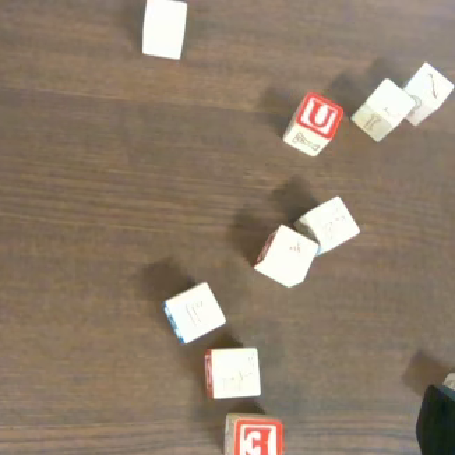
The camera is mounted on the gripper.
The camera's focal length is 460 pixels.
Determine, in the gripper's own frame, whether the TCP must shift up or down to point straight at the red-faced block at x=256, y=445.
Down.
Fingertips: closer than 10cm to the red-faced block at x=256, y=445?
No.
